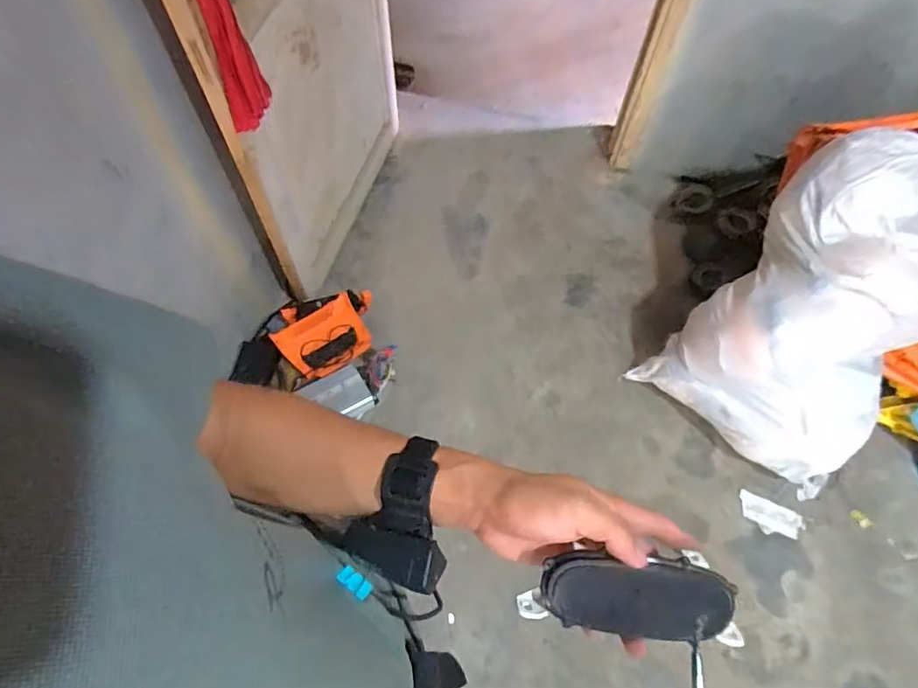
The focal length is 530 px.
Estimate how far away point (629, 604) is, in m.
0.346
